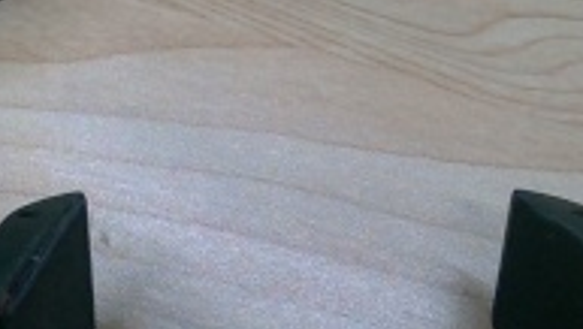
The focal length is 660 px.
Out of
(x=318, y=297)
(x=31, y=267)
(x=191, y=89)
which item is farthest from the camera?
(x=191, y=89)

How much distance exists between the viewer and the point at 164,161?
11.8 cm

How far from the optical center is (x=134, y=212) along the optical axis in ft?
0.369

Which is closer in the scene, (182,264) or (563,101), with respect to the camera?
(182,264)

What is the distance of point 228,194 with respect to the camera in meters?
0.115

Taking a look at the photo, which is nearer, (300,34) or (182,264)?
(182,264)

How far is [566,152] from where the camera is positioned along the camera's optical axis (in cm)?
12.2

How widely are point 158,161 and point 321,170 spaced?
0.097 ft

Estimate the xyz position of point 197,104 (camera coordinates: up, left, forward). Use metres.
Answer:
(0.011, 0.018, 0.126)

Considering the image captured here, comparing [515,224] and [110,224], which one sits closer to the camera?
[515,224]

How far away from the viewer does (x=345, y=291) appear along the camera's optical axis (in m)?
0.106

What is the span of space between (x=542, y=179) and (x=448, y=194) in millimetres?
17

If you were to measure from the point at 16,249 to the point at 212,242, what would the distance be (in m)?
0.042

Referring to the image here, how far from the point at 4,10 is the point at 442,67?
9.1 cm

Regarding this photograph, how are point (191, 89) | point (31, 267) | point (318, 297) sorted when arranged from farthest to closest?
point (191, 89) → point (318, 297) → point (31, 267)

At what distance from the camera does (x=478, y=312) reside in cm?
10.5

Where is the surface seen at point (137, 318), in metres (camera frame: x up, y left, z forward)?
(-0.025, 0.025, 0.102)

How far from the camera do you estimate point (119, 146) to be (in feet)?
0.393

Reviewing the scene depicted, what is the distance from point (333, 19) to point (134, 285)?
69 mm

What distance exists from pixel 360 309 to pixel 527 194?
31 millimetres

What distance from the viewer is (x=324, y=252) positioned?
4.32 inches

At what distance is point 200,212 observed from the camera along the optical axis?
113 mm

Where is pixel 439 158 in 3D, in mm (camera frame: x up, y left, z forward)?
(1, -26, 121)
